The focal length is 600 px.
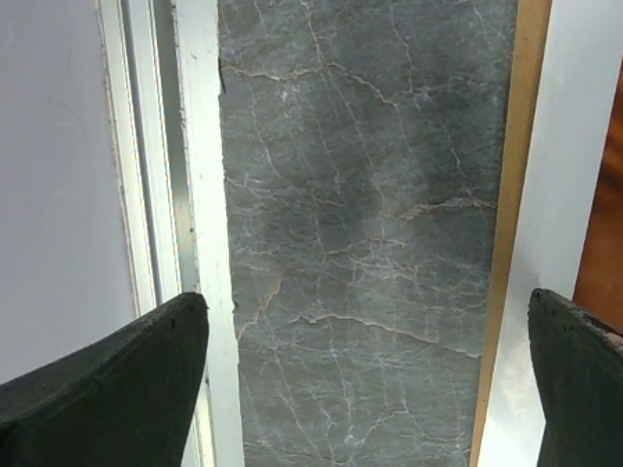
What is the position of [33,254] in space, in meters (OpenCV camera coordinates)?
(-0.101, 0.008, 0.232)

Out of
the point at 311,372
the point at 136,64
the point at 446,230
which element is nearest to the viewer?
the point at 446,230

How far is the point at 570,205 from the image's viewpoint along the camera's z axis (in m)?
0.134

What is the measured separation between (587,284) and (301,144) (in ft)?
0.268

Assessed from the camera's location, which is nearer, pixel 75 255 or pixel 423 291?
pixel 423 291

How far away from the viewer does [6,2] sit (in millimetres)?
206

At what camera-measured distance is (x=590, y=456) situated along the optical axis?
0.340ft

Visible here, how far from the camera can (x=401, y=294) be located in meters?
0.165

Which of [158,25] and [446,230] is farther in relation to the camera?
[158,25]

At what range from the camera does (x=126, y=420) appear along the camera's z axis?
0.338 feet

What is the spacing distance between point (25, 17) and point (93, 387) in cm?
16.8

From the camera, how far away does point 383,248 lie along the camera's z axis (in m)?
0.162

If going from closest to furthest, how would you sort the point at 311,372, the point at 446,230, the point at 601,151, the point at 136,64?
the point at 601,151, the point at 446,230, the point at 311,372, the point at 136,64

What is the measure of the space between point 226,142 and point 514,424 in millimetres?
113

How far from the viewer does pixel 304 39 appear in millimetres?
153

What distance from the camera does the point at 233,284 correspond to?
190 mm

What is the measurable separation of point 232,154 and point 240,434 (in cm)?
10.4

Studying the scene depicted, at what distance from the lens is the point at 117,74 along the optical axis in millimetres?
240

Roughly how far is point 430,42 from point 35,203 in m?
0.160

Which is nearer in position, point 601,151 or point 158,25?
point 601,151

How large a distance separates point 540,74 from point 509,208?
0.107 ft

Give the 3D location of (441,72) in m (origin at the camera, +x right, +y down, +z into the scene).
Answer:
(0.031, -0.038, 0.140)

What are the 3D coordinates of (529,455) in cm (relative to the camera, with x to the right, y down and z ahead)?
(6.1, 6.2, 16.1)
